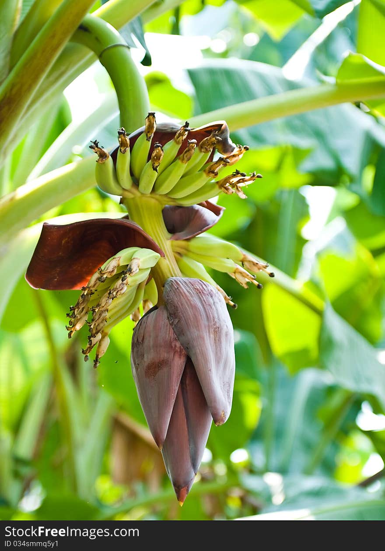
Q1. Of the banana flower bud seen at 184,373 and the unripe green banana seen at 222,251, which one is farther from the camera?
A1. unripe green banana

Q2. If you stretched a string from the brown bract petal seen at 187,433 straight to the curved green stem seen at 117,68, how long would it be in cm? Just the number.
A2. 44.1

Q3. What's the spatial distance between the banana bunch seen at 169,167 and the banana flower bud seen at 184,373 in cm? Just the number.
A3. 25.2

Q4. Along the viewing direction, how far away is the brown bract petal seen at 187,433 in cm? Just the number.
A4. 87.7

Q5. Guess how far the curved green stem seen at 117,68 is from the lens. Give it in cm. Just the number.
A5. 99.3

Q6. So how far away from us is the banana bunch seen at 169,167 in this picture in cm? Just the number.
A6. 98.1

